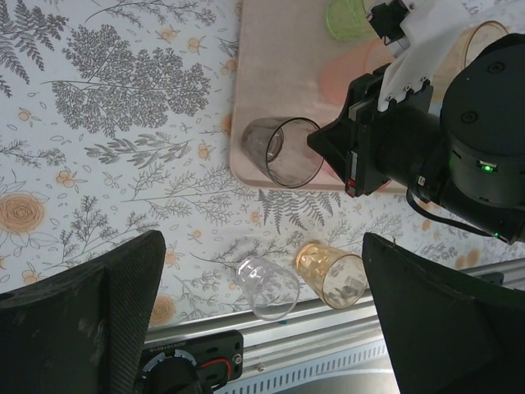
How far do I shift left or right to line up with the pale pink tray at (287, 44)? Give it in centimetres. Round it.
Right 3 cm
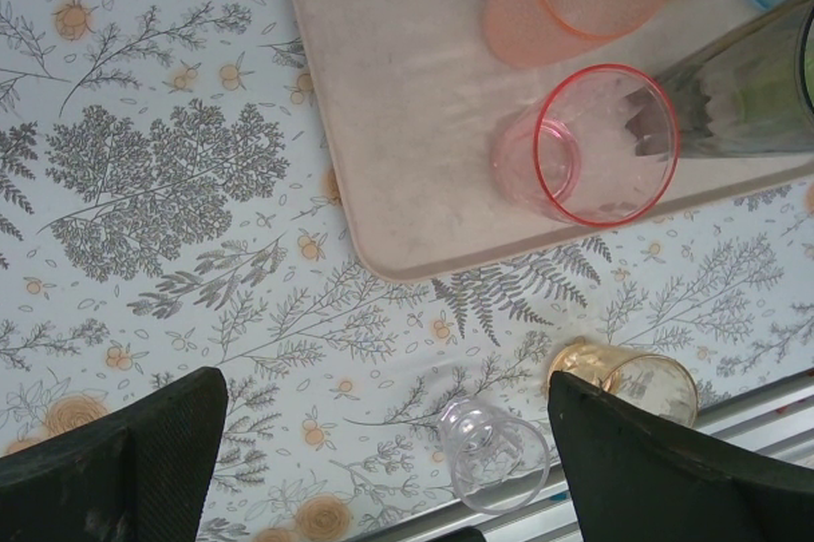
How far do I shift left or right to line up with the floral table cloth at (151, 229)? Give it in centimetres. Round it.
Left 15 cm
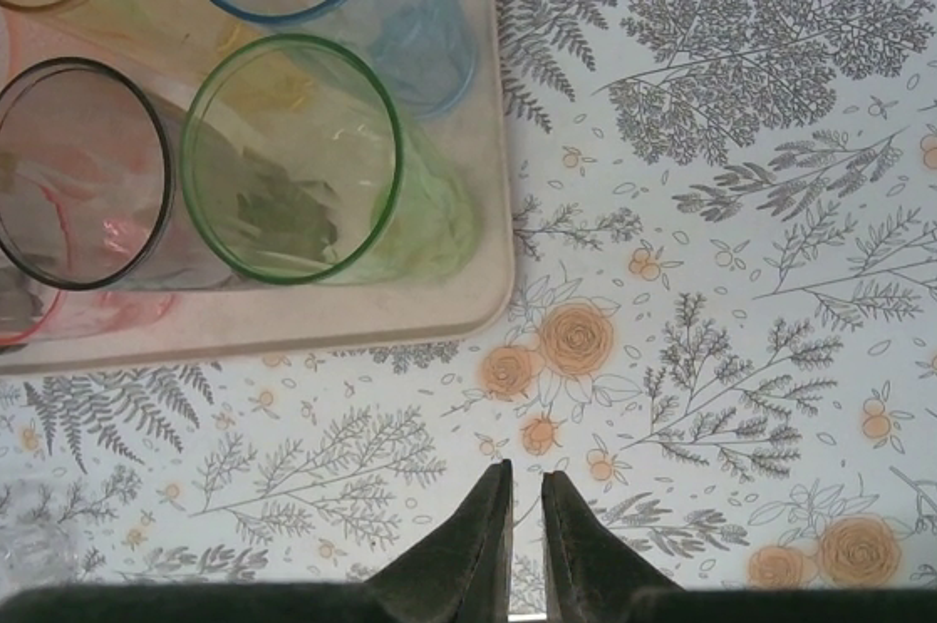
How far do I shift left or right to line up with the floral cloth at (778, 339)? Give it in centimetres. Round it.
Right 12 cm
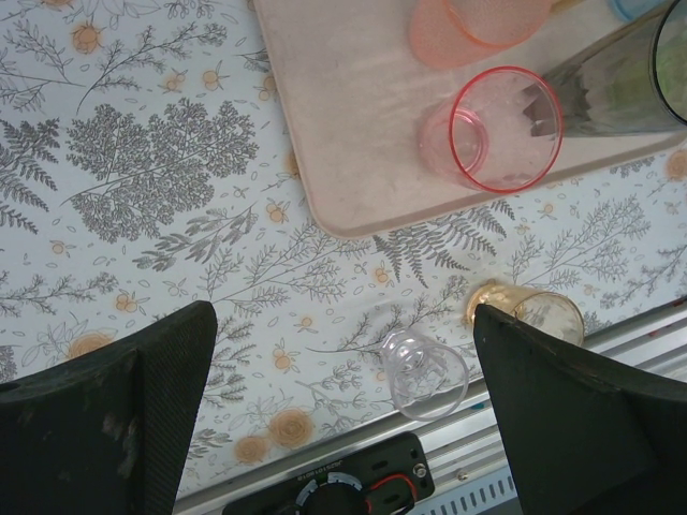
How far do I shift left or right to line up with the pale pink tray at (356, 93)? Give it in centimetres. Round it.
Right 1 cm
